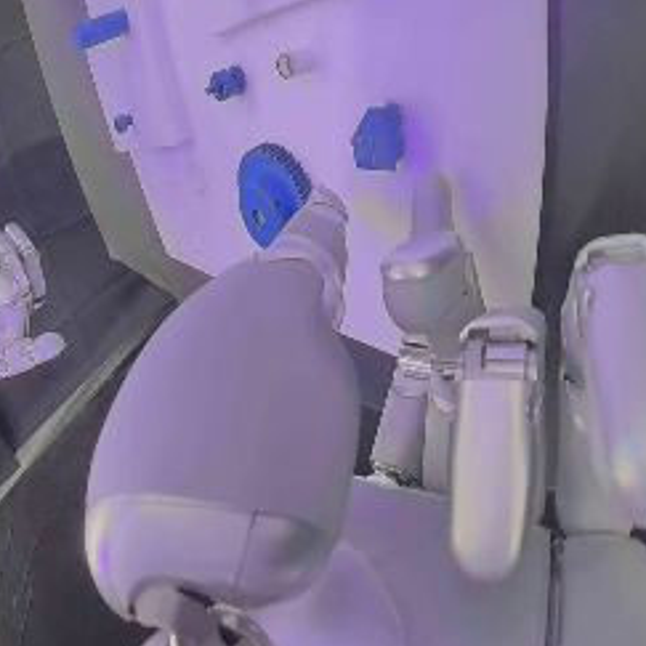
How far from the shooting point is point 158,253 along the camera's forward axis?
46.0 centimetres

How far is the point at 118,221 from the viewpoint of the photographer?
534 millimetres

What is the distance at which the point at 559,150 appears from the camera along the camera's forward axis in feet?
0.352

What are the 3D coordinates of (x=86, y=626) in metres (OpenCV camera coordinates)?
(-0.523, 0.538, 0.614)

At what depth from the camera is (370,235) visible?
0.615 ft

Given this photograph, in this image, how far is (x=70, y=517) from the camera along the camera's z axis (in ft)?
2.689

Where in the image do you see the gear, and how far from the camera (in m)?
(269, 192), 0.197 m

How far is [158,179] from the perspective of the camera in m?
0.329

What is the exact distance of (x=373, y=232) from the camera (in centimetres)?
18.5

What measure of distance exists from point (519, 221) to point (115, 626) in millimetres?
896

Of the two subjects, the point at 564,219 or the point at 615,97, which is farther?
the point at 564,219

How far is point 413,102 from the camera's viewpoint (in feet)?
0.428

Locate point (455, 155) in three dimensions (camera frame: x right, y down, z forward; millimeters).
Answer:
(53, -53, 132)

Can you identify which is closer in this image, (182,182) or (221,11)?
(221,11)

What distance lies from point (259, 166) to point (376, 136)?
89 millimetres

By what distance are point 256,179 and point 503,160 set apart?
0.135 meters

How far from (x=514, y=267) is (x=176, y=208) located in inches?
11.89

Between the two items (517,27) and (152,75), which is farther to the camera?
(152,75)
